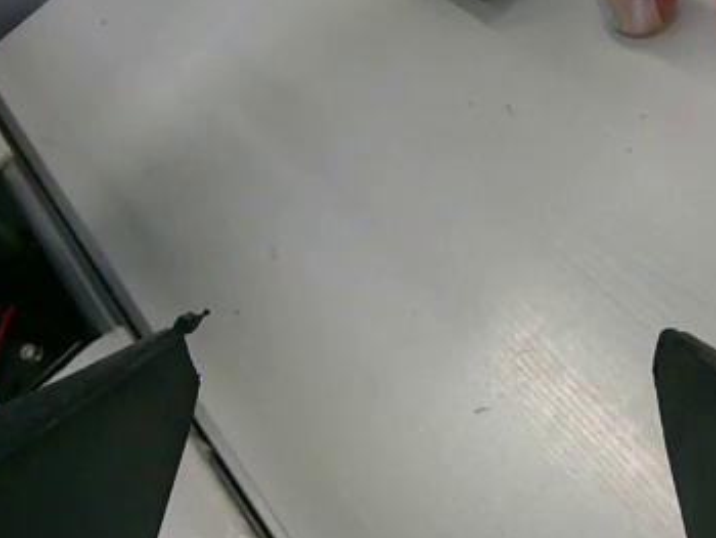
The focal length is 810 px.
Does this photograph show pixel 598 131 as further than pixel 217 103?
No

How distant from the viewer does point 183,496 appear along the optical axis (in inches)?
16.59

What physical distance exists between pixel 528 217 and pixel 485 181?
0.118 ft

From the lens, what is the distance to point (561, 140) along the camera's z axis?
1.402 ft

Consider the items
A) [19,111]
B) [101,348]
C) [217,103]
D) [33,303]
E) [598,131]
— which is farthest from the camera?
[19,111]

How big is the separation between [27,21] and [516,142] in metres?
0.480

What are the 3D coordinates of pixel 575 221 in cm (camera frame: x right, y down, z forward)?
(11.1, -2.4, 40.1)

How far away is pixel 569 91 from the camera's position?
0.440 m

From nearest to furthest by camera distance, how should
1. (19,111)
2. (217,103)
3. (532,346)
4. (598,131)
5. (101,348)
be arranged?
(532,346) < (598,131) < (101,348) < (217,103) < (19,111)

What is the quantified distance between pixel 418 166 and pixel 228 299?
5.26 inches

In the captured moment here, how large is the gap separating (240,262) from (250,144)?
88 millimetres

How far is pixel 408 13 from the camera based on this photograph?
20.54 inches

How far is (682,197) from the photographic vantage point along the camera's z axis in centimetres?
38.1

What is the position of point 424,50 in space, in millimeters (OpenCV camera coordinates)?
(42, -138, 501)

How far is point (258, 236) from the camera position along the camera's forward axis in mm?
488

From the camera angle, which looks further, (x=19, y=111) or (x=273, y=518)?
(x=19, y=111)

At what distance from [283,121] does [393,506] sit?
26.1 centimetres

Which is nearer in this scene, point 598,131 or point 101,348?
point 598,131

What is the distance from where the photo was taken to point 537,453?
357 mm

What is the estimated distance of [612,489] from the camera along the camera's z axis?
33.6 cm

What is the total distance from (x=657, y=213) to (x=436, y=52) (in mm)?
184

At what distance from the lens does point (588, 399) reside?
1.174 feet

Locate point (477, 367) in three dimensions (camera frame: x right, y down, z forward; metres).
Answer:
(0.059, 0.048, 0.389)
